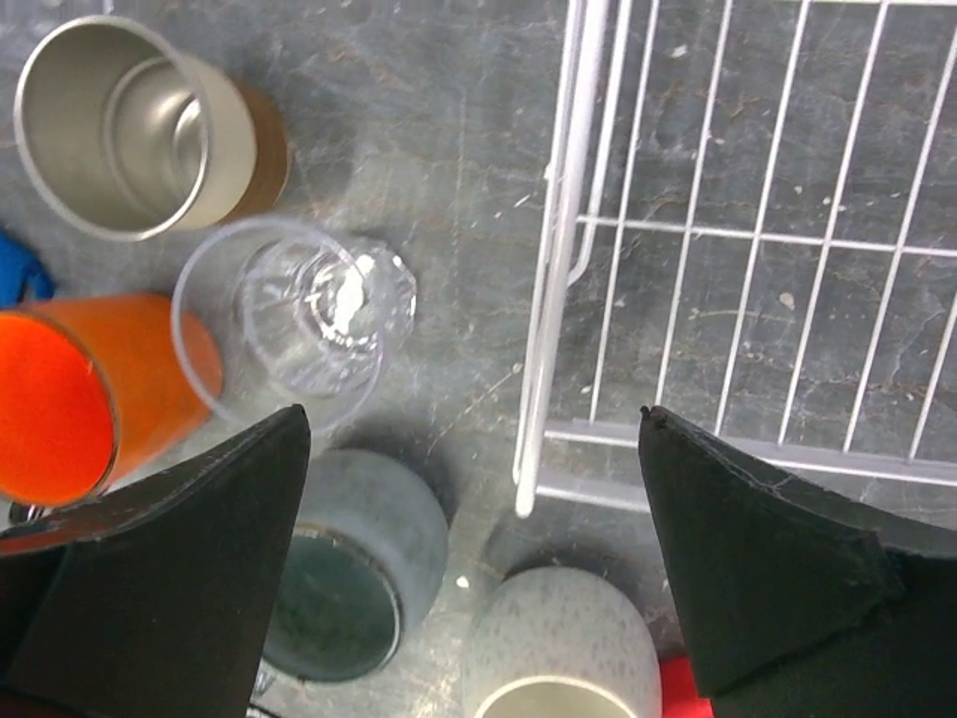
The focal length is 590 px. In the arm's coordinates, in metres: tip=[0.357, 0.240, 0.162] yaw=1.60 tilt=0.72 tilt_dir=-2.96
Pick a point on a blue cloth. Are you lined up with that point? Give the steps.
Blue cloth: at (21, 269)
Spot straight below the gripper: (512, 340)
Offset right in the image ≈ -0.268 m
Offset up in the image ≈ 0.036 m
Image right, in the arm's axes = (cos(yaw), sin(yaw)) = (cos(1.60), sin(1.60)) = (-0.029, 1.000)
Image up, in the arm's axes = (-sin(yaw), cos(yaw)) = (-1.000, -0.029)
Move = offset right · image right + offset up · image up = -0.268 · (-0.029, 1.000) + 0.036 · (-1.000, -0.029) = (-0.028, -0.269) m
New position = tip + move = (0.357, 0.240) + (-0.028, -0.269) = (0.329, -0.029) m
Distance to move = √((-0.028)² + (-0.269)²) = 0.270 m
Lined up (within 0.02 m)? 0.270 ≥ 0.02, so no
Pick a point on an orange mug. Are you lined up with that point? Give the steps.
Orange mug: at (71, 395)
Spot straight below the gripper: (512, 340)
Offset right in the image ≈ -0.228 m
Offset up in the image ≈ -0.028 m
Image right, in the arm's axes = (cos(yaw), sin(yaw)) = (cos(1.60), sin(1.60)) = (-0.029, 1.000)
Image up, in the arm's axes = (-sin(yaw), cos(yaw)) = (-1.000, -0.029)
Move = offset right · image right + offset up · image up = -0.228 · (-0.029, 1.000) + (-0.028) · (-1.000, -0.029) = (0.035, -0.227) m
New position = tip + move = (0.357, 0.240) + (0.035, -0.227) = (0.392, 0.013) m
Distance to move = √(0.035² + (-0.227)²) = 0.230 m
Lined up (within 0.02 m)? 0.230 ≥ 0.02, so no
